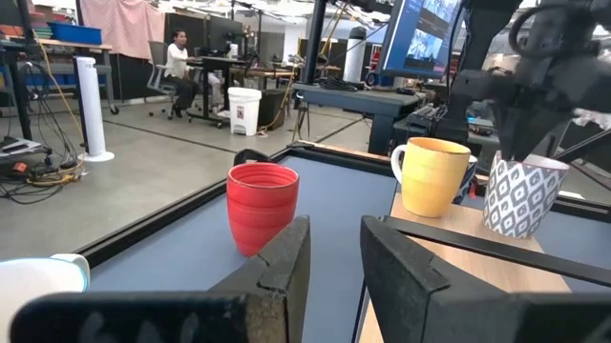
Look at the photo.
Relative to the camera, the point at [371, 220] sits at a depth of 10.2 cm.
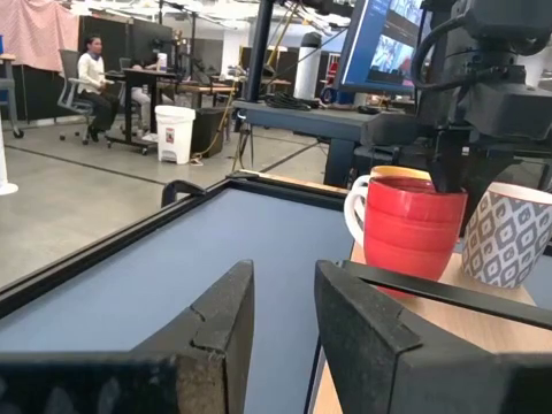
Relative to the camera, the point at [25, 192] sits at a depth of 254.1 cm.
